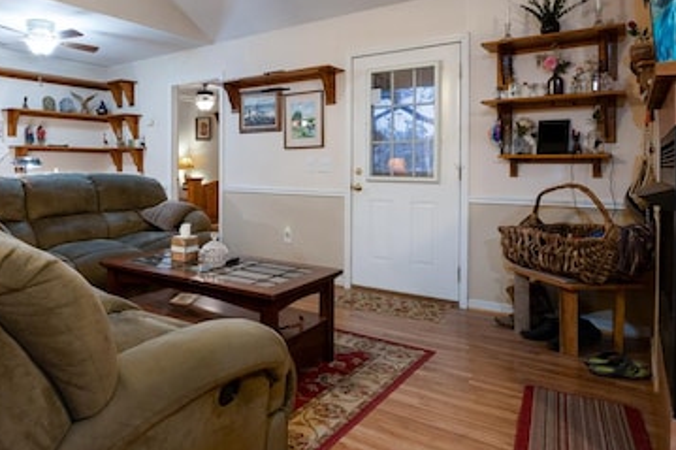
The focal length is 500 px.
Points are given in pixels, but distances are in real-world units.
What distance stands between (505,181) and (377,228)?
1060 mm

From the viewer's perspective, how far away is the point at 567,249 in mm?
3158

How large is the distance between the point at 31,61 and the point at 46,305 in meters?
5.30

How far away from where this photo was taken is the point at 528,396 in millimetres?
2641

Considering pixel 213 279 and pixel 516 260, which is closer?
pixel 213 279

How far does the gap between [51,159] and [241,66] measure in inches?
97.4

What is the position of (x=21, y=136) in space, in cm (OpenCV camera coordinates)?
(-346, -95, 487)

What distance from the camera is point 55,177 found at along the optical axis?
12.7 feet

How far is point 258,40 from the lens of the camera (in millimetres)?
4755

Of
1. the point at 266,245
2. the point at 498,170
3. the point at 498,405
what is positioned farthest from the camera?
the point at 266,245

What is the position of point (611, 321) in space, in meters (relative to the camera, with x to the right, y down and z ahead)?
(1.69, 0.58, 3.72)

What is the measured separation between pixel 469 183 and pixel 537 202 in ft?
1.83

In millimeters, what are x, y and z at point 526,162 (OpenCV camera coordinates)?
(1289, -470, 3852)

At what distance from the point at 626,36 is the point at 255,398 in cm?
327

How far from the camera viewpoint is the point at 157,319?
1881 millimetres

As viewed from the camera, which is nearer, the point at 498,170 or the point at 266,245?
the point at 498,170

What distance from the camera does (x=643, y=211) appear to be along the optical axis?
3371 millimetres

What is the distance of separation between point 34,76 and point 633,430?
18.6 ft

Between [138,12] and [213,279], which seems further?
[138,12]

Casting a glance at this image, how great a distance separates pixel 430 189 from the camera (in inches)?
164

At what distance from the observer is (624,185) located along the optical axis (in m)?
3.61

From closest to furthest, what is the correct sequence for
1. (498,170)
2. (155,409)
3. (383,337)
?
(155,409) < (383,337) < (498,170)

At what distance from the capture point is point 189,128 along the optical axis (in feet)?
28.3
